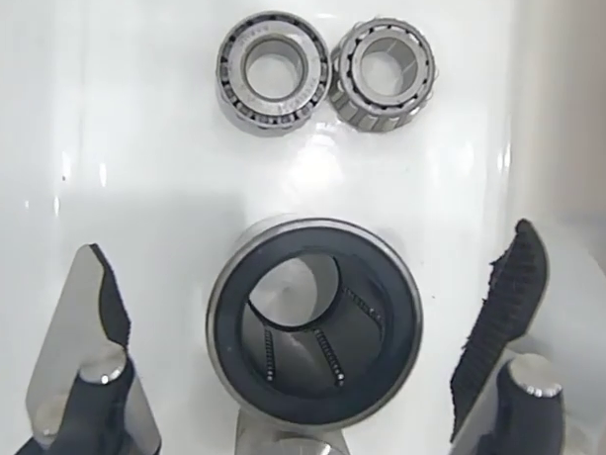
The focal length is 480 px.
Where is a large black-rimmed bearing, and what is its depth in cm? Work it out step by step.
Position in the image: (373, 350)
Edge pixels: (208, 318), (420, 329)
Apparent size = √((420 - 208)² + (329 - 318)²) = 212 px
Physical size ≈ 5.1 cm
Depth = focal length × physical size / apparent size = 480 × 5.1 / 212 = 11.5 cm
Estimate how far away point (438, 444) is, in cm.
18.7
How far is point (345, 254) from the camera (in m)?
0.115
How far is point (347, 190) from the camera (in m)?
0.176
